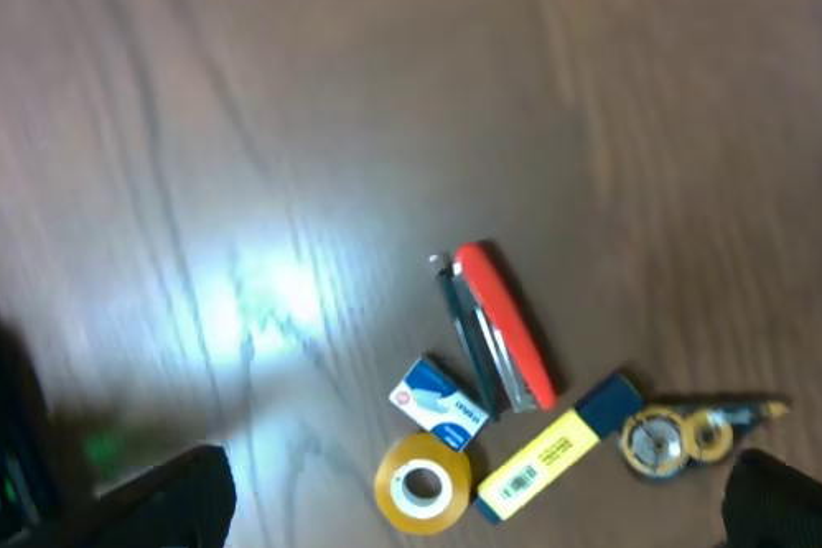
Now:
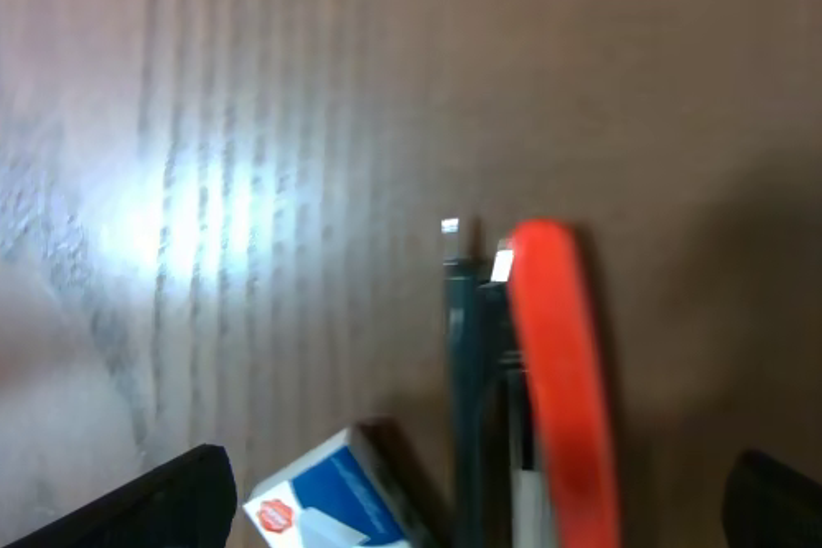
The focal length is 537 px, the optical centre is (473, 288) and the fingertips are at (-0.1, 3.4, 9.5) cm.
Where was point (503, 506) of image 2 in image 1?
[491, 364]
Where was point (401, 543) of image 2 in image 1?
[456, 393]
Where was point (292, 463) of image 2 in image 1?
[403, 374]
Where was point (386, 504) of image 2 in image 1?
[445, 378]
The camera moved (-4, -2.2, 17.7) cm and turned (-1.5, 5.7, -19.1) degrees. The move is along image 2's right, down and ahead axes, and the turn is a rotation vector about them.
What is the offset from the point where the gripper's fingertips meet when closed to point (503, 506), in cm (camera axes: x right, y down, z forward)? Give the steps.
Match in image 1: (491, 364)
Lens distortion: small
Without the rotation = (491, 364) rotated by (1.5, -5.7, 19.1) degrees = (415, 343)
Shift in y = 343 - 506 = -163 px
Pixels from centre = 343 - 288 = 55 px
Depth = (focal length * move down - pixels from centre * move ahead) / shift = (537 * (-2.2) - 55 * 17.7) / (-163) = (-1181.4 - 973.5) / (-163) = -2154.9 / (-163) = 13.2 cm
Right of the camera = (x - centre x) * depth / focal length = (503 - 473) * 13.2 / 537 = 0.7 cm
Down from the camera = (y - centre y) * depth / focal length = (506 - 288) * 13.2 / 537 = 5.4 cm
From the fingertips = (right, down, depth) - fingertips = (0.7, 5.4, 13.2) - (-0.1, 3.4, 9.5) = (0.8, 2.0, 3.7) cm
Is that point where the fingertips would close? no
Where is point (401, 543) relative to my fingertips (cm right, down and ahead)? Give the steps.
Match in image 1: (456, 393)
Lens distortion: small
Without the rotation = (456, 393) rotated by (1.5, -5.7, 19.1) degrees = (372, 360)
Shift in y = 360 - 543 = -183 px
Pixels from centre = 360 - 288 = 72 px
Depth = (focal length * move down - pixels from centre * move ahead) / shift = (537 * (-2.2) - 72 * 17.7) / (-183) = (-1181.4 - 1274.4) / (-183) = -2455.8 / (-183) = 13.4 cm
Right of the camera = (x - centre x) * depth / focal length = (401 - 473) * 13.4 / 537 = -1.8 cm
Down from the camera = (y - centre y) * depth / focal length = (543 - 288) * 13.4 / 537 = 6.4 cm
From the fingertips = (right, down, depth) - fingertips = (-1.8, 6.4, 13.4) - (-0.1, 3.4, 9.5) = (-1.7, 3.0, 3.9) cm
Is that point where the fingertips would close? no
